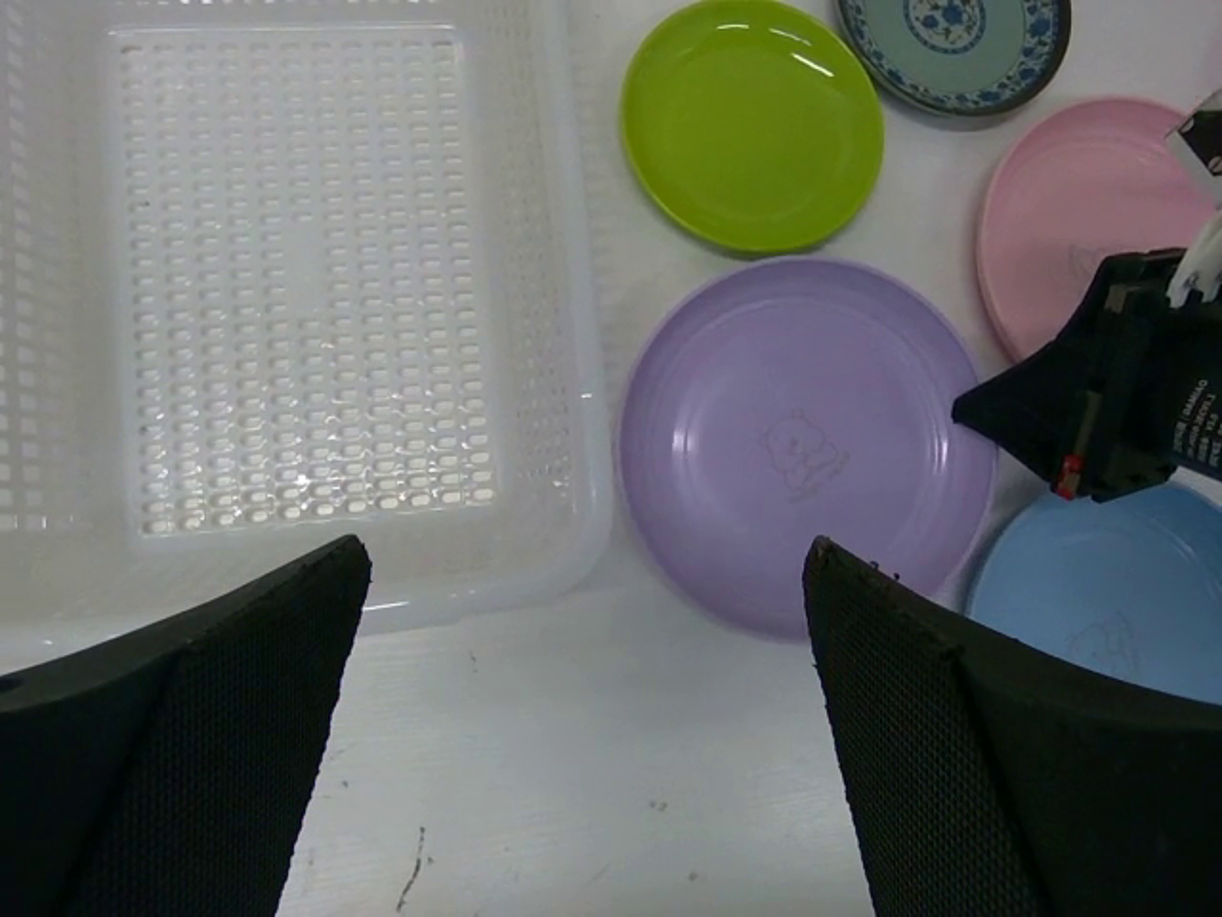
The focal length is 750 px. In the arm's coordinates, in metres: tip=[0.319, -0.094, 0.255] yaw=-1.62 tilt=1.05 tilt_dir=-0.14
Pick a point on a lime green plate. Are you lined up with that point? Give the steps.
Lime green plate: pixel (753, 115)
Spot straight below the gripper: (540, 565)
Gap right in the picture ≈ 0.120 m
Gap up in the picture ≈ 0.258 m
Picture right, in the arm's axes = (cos(yaw), sin(yaw)) = (cos(-1.62), sin(-1.62)) = (-0.049, -0.999)
Picture up, in the arm's axes = (-sin(yaw), cos(yaw)) = (0.999, -0.049)
Move = gap right * picture right + gap up * picture up = 0.120 * (-0.049, -0.999) + 0.258 * (0.999, -0.049) = (0.252, -0.133) m
Target = tip + move = (0.319, -0.094) + (0.252, -0.133) = (0.571, -0.227) m
Distance to move = sqrt(0.252^2 + (-0.133)^2) = 0.285 m
Lined up (within 0.02 m)? 0.285 >= 0.02, so no
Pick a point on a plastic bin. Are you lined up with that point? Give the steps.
Plastic bin: pixel (298, 297)
Spot straight below the gripper: (540, 565)
Gap right in the picture ≈ -0.121 m
Gap up in the picture ≈ 0.136 m
Picture right, in the arm's axes = (cos(yaw), sin(yaw)) = (cos(-1.62), sin(-1.62)) = (-0.049, -0.999)
Picture up, in the arm's axes = (-sin(yaw), cos(yaw)) = (0.999, -0.049)
Move = gap right * picture right + gap up * picture up = -0.121 * (-0.049, -0.999) + 0.136 * (0.999, -0.049) = (0.142, 0.114) m
Target = tip + move = (0.319, -0.094) + (0.142, 0.114) = (0.461, 0.020) m
Distance to move = sqrt(0.142^2 + 0.114^2) = 0.182 m
Lined up (within 0.02 m)? 0.182 >= 0.02, so no
